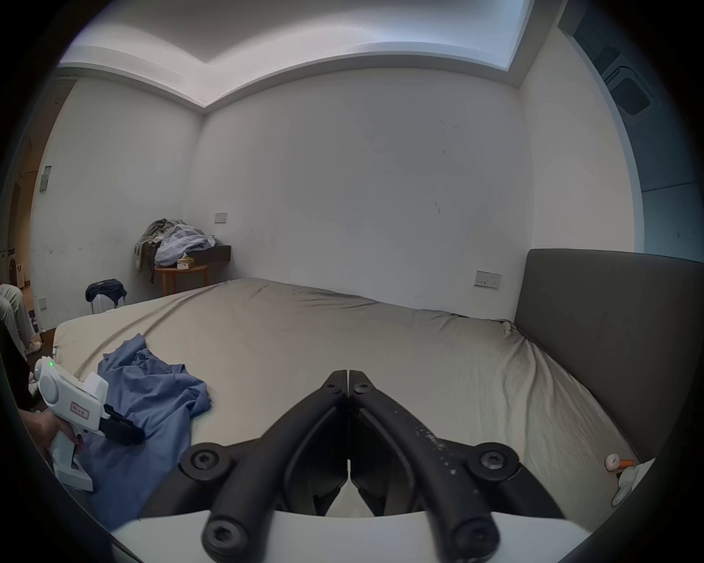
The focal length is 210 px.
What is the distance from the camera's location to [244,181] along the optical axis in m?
1.51

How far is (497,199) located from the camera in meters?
1.04

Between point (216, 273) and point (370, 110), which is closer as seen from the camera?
point (370, 110)

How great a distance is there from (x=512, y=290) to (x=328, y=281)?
1.25m

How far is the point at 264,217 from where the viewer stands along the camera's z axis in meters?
1.49

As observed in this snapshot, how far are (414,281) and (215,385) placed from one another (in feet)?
3.81

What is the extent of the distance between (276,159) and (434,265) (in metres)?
1.42

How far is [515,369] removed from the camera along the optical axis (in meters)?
0.57

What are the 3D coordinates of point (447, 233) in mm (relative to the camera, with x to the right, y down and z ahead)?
(582, -297, 1166)

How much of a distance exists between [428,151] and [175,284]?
2050 mm

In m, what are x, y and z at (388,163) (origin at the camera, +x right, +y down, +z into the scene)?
(0.237, -0.771, 1.195)

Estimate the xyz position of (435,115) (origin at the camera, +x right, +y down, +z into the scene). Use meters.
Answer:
(0.571, -1.140, 1.048)

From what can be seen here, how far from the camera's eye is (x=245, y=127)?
4.725ft

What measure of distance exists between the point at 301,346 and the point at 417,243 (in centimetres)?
92.2

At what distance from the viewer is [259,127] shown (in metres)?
1.40

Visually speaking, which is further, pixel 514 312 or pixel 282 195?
pixel 282 195

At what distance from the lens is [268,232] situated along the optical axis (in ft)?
4.92

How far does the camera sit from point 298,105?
1.28 m

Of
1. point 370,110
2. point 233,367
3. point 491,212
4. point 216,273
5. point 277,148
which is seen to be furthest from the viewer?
point 216,273

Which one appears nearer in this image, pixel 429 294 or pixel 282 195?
pixel 429 294

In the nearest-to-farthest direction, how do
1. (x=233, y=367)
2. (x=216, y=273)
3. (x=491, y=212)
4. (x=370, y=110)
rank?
(x=233, y=367) < (x=491, y=212) < (x=370, y=110) < (x=216, y=273)

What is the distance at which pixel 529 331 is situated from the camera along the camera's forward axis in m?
0.86

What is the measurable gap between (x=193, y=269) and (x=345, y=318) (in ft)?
3.52
